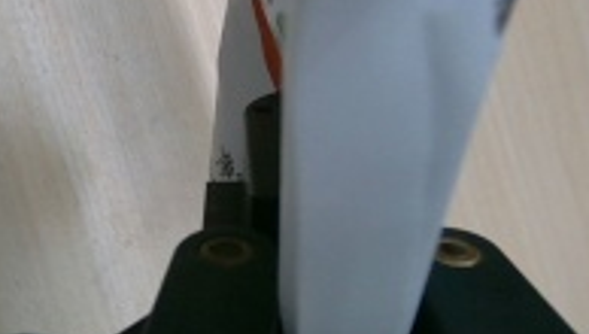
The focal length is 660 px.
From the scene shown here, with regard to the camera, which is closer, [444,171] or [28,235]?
[444,171]

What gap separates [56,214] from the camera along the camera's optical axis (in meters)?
0.176

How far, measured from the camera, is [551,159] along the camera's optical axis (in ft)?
1.186

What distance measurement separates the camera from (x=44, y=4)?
0.179m

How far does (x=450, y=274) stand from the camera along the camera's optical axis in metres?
0.074

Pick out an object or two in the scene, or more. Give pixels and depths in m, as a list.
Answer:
- white packet [362,47]: 0.049 m

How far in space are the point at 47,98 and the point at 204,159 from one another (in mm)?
54

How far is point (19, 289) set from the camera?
0.168m

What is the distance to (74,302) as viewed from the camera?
0.178 metres

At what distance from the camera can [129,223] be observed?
0.191 m

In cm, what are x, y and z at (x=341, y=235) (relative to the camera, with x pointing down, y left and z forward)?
(0.6, -0.4, 6.0)

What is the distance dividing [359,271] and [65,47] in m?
0.146

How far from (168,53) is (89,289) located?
76 mm

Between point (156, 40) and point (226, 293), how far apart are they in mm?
148

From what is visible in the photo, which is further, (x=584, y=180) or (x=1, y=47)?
(x=584, y=180)

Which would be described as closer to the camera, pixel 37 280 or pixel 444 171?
pixel 444 171

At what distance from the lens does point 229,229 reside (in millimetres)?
81

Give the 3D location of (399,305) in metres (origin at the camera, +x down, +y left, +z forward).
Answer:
(0.013, -0.010, 0.065)
